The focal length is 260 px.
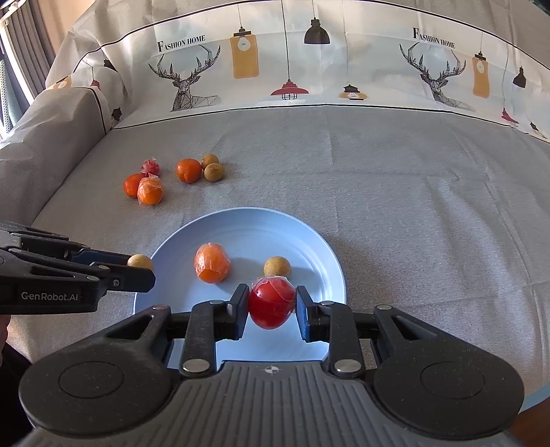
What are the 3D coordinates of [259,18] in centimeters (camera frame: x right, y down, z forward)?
(-3.1, -47.8, 43.4)

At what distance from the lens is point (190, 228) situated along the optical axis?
275mm

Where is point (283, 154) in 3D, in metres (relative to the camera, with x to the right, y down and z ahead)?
(0.016, -0.113, 0.376)

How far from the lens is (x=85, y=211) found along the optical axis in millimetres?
349

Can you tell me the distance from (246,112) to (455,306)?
475 mm

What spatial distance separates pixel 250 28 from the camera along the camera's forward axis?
452 mm

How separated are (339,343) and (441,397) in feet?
0.115

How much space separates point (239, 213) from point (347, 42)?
48.3cm

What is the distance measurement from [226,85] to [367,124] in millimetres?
342

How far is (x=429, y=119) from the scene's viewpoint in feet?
1.342

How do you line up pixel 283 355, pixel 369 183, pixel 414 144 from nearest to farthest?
pixel 283 355, pixel 369 183, pixel 414 144

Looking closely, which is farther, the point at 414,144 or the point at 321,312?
the point at 414,144

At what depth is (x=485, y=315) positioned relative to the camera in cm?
19.0

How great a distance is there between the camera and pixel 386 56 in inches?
17.84

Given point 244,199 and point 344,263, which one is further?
point 244,199

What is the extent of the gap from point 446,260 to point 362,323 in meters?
0.223

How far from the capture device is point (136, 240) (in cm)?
30.3

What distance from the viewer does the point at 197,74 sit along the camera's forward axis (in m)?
0.530

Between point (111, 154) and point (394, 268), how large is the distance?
0.548m

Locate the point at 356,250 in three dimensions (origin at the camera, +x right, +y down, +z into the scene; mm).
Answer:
(89, 21, 266)

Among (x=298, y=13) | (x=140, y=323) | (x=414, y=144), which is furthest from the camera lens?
(x=298, y=13)

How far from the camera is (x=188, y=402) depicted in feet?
0.142

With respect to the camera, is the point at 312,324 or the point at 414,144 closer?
the point at 312,324
